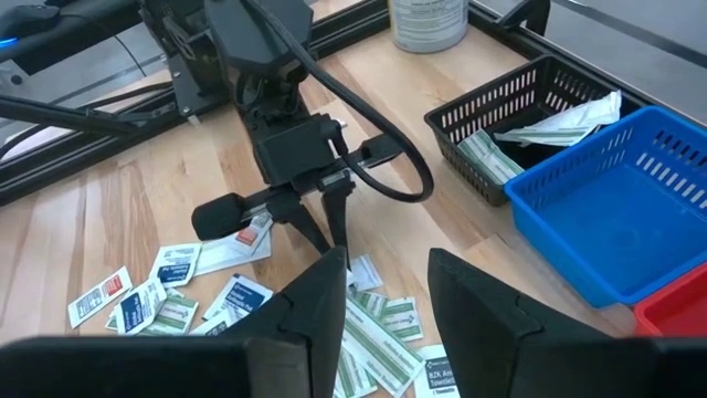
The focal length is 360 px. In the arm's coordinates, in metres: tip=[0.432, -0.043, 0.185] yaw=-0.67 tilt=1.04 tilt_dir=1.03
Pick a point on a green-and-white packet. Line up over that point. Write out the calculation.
Green-and-white packet: pixel (393, 364)
Spot straight below the gripper: (425, 387)
Error right in the image ≈ -0.022 m
Error up in the image ≈ 0.017 m
Image right, in the arm's axes = (cos(yaw), sin(yaw)) = (cos(-0.67), sin(-0.67)) = (0.784, -0.621)
Image up, in the arm's axes = (-sin(yaw), cos(yaw)) = (0.621, 0.784)
Move = error right * image right + error up * image up = -0.022 * (0.784, -0.621) + 0.017 * (0.621, 0.784) = (-0.007, 0.027) m
Target = tip + move = (0.432, -0.043) + (-0.007, 0.027) = (0.425, -0.016) m
Length of the move = sqrt((-0.007)^2 + 0.027^2) = 0.028 m
Lined up before the move (within 0.02 m)? 0.028 >= 0.02, so no
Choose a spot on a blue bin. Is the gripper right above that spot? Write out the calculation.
Blue bin: pixel (610, 200)
Spot straight below the gripper: (425, 387)
Error right in the image ≈ 0.176 m
Error up in the image ≈ 0.140 m
Image right, in the arm's axes = (cos(yaw), sin(yaw)) = (cos(-0.67), sin(-0.67)) = (0.784, -0.621)
Image up, in the arm's axes = (-sin(yaw), cos(yaw)) = (0.621, 0.784)
Move = error right * image right + error up * image up = 0.176 * (0.784, -0.621) + 0.140 * (0.621, 0.784) = (0.225, 0.000) m
Target = tip + move = (0.432, -0.043) + (0.225, 0.000) = (0.657, -0.043) m
Length of the move = sqrt(0.225^2 + 0.000^2) = 0.225 m
Lined up (within 0.02 m)? 0.225 >= 0.02, so no
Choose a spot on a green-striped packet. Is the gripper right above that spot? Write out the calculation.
Green-striped packet: pixel (399, 315)
Spot straight below the gripper: (425, 387)
Error right in the image ≈ -0.016 m
Error up in the image ≈ 0.054 m
Image right, in the arm's axes = (cos(yaw), sin(yaw)) = (cos(-0.67), sin(-0.67)) = (0.784, -0.621)
Image up, in the arm's axes = (-sin(yaw), cos(yaw)) = (0.621, 0.784)
Move = error right * image right + error up * image up = -0.016 * (0.784, -0.621) + 0.054 * (0.621, 0.784) = (0.021, 0.052) m
Target = tip + move = (0.432, -0.043) + (0.021, 0.052) = (0.453, 0.009) m
Length of the move = sqrt(0.021^2 + 0.052^2) = 0.056 m
Lined up (within 0.02 m)? 0.056 >= 0.02, so no
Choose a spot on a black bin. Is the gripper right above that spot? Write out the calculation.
Black bin: pixel (546, 87)
Spot straight below the gripper: (425, 387)
Error right in the image ≈ 0.159 m
Error up in the image ≈ 0.274 m
Image right, in the arm's axes = (cos(yaw), sin(yaw)) = (cos(-0.67), sin(-0.67)) = (0.784, -0.621)
Image up, in the arm's axes = (-sin(yaw), cos(yaw)) = (0.621, 0.784)
Move = error right * image right + error up * image up = 0.159 * (0.784, -0.621) + 0.274 * (0.621, 0.784) = (0.295, 0.116) m
Target = tip + move = (0.432, -0.043) + (0.295, 0.116) = (0.727, 0.073) m
Length of the move = sqrt(0.295^2 + 0.116^2) = 0.317 m
Lined up (within 0.02 m)? 0.317 >= 0.02, so no
